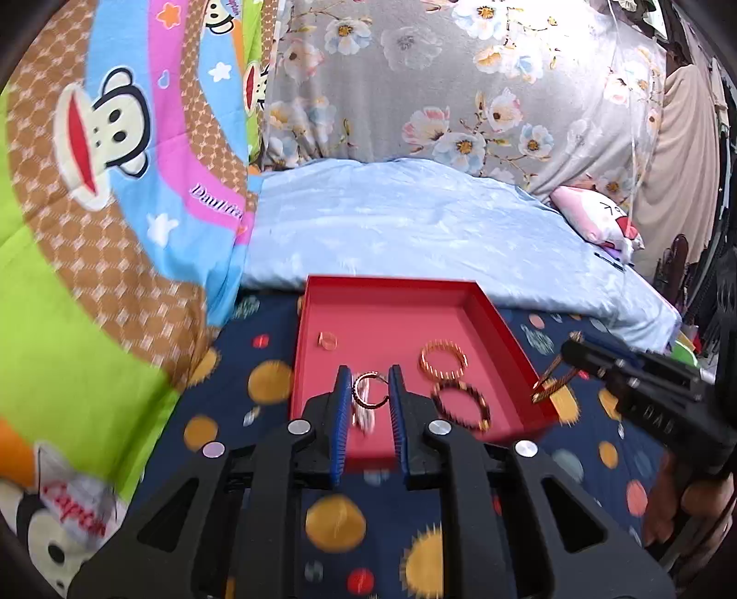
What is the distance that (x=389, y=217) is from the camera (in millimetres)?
608

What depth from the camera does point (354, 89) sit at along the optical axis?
82.7cm

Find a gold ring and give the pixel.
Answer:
(369, 390)

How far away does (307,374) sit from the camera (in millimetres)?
289

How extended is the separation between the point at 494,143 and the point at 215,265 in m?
1.103

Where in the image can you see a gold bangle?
(443,361)

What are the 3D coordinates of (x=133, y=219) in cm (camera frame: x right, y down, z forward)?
(-31.1, -10.6, 26.6)

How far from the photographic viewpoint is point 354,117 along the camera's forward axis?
0.910 metres

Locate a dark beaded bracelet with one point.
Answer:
[461, 406]

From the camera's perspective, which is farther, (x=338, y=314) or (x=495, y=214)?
(x=495, y=214)

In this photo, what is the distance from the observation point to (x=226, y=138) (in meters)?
0.507

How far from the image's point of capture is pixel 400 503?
7.35 inches

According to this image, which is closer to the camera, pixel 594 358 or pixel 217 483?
pixel 217 483

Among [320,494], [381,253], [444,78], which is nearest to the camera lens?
[320,494]

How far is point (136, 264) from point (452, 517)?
37.2 centimetres

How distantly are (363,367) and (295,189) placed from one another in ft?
1.932

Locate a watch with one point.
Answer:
(551, 383)

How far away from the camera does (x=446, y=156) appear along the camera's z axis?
1.015 meters

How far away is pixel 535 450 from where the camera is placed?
57 mm

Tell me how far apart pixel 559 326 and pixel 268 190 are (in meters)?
0.747

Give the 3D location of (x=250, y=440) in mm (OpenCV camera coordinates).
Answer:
(-107, 127, 218)
